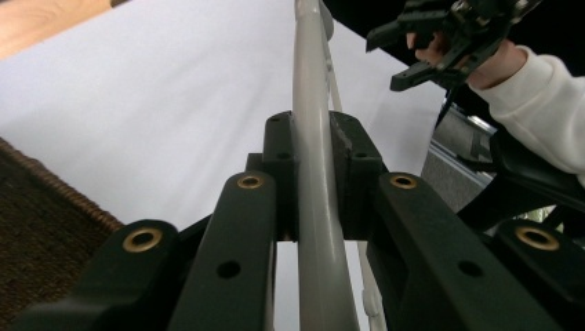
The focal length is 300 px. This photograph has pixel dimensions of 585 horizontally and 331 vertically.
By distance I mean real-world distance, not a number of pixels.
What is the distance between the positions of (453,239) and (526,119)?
432 mm

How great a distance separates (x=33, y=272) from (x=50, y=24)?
13.08 inches

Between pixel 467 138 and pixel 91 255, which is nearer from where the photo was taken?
pixel 91 255

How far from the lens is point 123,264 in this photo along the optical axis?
0.186ft

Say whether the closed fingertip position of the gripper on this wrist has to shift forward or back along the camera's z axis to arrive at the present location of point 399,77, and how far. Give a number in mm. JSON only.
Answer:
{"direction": "forward", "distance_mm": 189}

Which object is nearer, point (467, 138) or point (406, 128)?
point (406, 128)

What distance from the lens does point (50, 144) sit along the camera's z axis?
0.991 feet

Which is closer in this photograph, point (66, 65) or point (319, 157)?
point (319, 157)

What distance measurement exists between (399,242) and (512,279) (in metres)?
0.021

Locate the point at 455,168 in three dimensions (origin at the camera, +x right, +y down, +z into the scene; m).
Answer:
(0.840, 0.016, 1.533)

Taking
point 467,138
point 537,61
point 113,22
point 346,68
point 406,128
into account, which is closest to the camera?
point 537,61

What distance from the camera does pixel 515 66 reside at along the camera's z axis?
351 mm

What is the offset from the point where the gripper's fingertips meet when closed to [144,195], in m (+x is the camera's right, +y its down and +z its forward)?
(-0.157, 0.035, 0.198)

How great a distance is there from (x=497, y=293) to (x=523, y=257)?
0.018 metres

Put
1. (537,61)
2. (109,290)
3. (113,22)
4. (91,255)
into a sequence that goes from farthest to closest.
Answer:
(113,22) > (537,61) > (91,255) > (109,290)

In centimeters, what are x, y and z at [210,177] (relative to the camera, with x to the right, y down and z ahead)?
(-9.3, 1.3, 33.9)

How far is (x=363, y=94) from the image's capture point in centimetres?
49.6

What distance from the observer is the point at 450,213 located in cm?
6.8

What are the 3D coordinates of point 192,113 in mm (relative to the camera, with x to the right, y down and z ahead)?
(-125, -65, 373)

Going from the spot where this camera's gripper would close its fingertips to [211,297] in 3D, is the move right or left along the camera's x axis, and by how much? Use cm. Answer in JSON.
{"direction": "left", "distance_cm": 1.8}

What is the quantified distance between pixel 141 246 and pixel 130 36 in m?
0.437

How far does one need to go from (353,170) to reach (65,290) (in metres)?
0.279

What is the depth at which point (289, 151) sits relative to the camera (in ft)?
0.304

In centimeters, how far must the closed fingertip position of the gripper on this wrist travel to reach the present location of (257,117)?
30.5

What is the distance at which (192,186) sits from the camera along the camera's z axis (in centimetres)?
32.6

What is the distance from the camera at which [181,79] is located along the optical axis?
15.52 inches

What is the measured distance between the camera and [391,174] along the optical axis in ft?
0.275
